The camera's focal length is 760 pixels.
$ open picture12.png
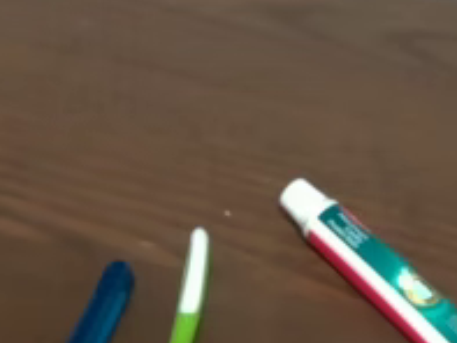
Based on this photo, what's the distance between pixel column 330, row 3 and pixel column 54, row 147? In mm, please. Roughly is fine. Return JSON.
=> {"value_mm": 252}
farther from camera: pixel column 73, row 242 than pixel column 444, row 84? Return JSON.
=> {"value": false}
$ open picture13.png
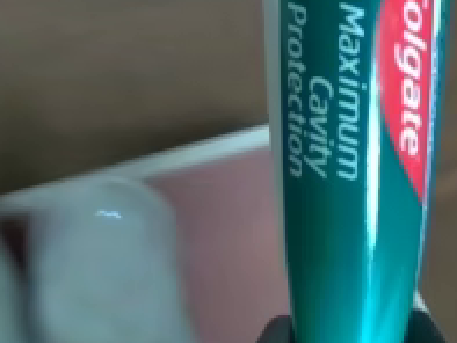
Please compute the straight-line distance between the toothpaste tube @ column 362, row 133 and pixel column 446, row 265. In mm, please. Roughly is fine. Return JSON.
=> {"value_mm": 333}
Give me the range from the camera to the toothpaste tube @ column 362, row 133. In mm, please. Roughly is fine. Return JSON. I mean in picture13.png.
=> {"value_mm": 75}
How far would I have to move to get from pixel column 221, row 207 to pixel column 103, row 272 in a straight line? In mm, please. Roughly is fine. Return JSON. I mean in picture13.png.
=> {"value_mm": 135}
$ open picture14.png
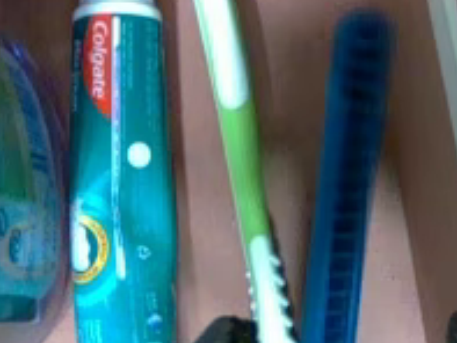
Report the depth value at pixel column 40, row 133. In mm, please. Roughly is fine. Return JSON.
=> {"value_mm": 183}
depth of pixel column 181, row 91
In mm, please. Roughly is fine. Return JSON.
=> {"value_mm": 198}
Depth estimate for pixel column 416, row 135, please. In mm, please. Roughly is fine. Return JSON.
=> {"value_mm": 148}
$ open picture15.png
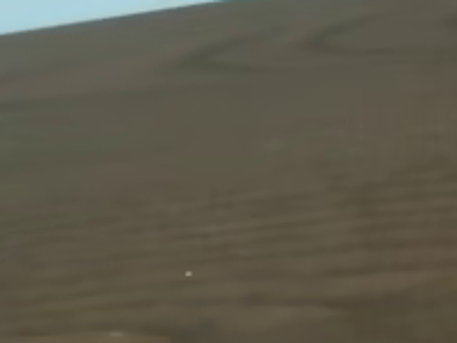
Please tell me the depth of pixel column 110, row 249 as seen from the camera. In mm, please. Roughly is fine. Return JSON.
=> {"value_mm": 389}
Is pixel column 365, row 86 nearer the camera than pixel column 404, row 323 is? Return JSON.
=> {"value": false}
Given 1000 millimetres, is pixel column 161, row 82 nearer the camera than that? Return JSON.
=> {"value": true}
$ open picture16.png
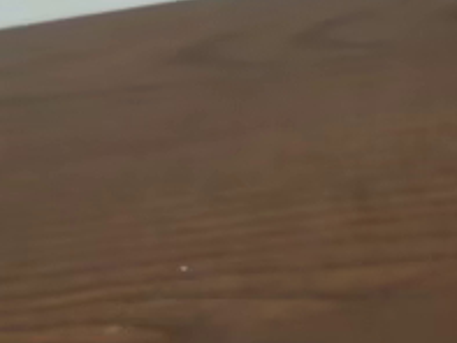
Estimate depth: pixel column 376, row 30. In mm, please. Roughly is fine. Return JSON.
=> {"value_mm": 516}
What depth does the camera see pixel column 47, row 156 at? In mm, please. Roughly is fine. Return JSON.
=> {"value_mm": 462}
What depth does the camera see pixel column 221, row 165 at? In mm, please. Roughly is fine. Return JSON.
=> {"value_mm": 423}
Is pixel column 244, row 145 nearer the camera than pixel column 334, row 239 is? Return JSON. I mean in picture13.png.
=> {"value": false}
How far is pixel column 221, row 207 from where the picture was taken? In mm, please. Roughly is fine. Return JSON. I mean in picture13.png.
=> {"value_mm": 348}
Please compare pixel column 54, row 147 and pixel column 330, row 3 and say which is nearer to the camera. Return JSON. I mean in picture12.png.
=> {"value": "pixel column 54, row 147"}
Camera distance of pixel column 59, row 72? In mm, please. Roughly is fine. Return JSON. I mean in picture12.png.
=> {"value_mm": 430}
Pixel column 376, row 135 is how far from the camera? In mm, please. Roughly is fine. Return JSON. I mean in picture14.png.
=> {"value_mm": 185}
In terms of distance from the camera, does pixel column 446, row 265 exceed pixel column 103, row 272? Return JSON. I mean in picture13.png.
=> {"value": true}
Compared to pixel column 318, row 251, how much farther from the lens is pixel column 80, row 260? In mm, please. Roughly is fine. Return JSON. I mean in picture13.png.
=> {"value_mm": 138}
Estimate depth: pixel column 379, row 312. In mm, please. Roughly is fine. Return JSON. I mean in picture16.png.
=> {"value_mm": 319}
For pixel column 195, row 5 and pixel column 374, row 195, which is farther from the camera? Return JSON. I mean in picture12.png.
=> {"value": "pixel column 195, row 5"}
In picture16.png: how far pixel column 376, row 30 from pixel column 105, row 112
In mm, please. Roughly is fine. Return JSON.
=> {"value_mm": 192}
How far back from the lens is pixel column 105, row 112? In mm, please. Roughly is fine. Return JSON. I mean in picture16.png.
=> {"value_mm": 490}
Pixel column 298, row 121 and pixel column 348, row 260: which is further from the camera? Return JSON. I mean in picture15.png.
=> {"value": "pixel column 298, row 121"}
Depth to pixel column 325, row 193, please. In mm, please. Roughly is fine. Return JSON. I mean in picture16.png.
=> {"value_mm": 386}
